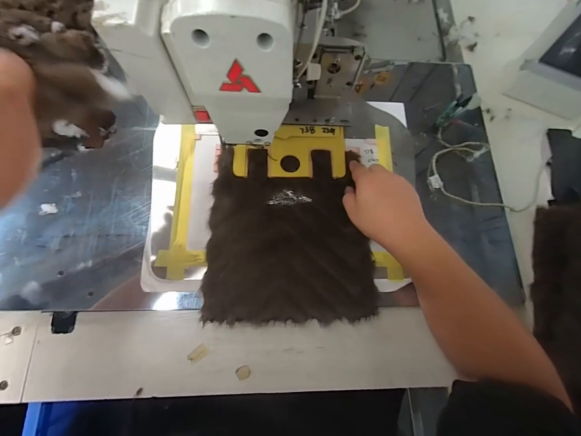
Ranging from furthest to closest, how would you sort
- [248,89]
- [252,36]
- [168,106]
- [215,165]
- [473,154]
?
[473,154] > [215,165] > [168,106] > [248,89] > [252,36]

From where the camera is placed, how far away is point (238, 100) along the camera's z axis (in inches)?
10.63

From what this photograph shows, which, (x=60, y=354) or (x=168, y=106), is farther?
(x=60, y=354)

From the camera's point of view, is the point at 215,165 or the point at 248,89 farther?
the point at 215,165

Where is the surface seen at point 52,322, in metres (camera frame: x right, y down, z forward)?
(-0.343, 0.151, 0.382)

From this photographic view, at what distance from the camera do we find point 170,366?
0.376 m

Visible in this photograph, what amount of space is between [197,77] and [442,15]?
0.602 m

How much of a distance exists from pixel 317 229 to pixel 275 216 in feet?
0.221

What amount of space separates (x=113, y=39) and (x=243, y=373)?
0.406 metres

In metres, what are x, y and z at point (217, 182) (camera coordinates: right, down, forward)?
(-0.115, -0.056, 0.418)

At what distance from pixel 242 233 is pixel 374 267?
0.204 m

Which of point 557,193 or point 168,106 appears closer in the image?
point 168,106

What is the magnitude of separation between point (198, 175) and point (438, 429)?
48.1cm

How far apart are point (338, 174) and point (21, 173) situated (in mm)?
370

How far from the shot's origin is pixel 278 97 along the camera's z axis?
10.43 inches

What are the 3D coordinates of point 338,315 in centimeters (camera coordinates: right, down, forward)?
(6.8, 14.0, 38.0)

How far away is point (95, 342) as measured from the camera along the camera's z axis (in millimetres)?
389

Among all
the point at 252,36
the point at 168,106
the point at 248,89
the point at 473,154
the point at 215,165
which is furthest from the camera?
the point at 473,154

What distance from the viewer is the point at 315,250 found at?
391mm

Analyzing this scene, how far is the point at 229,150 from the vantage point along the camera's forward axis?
429 mm

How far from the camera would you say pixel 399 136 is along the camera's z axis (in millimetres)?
468

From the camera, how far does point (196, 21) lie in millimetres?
198

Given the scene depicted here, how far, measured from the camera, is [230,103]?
0.277 m
